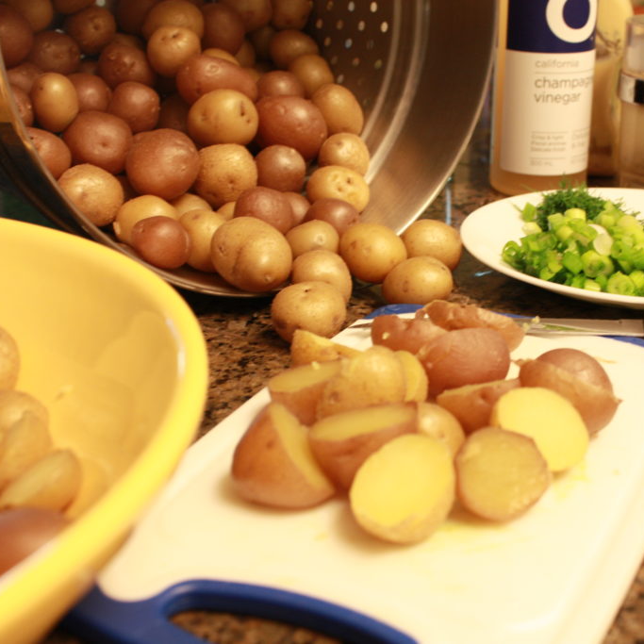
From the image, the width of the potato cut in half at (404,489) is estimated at 4.5cm.
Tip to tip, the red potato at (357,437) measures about 4.5cm.
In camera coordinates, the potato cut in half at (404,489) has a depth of 53.4cm.
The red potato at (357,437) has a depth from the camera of 54.2cm.
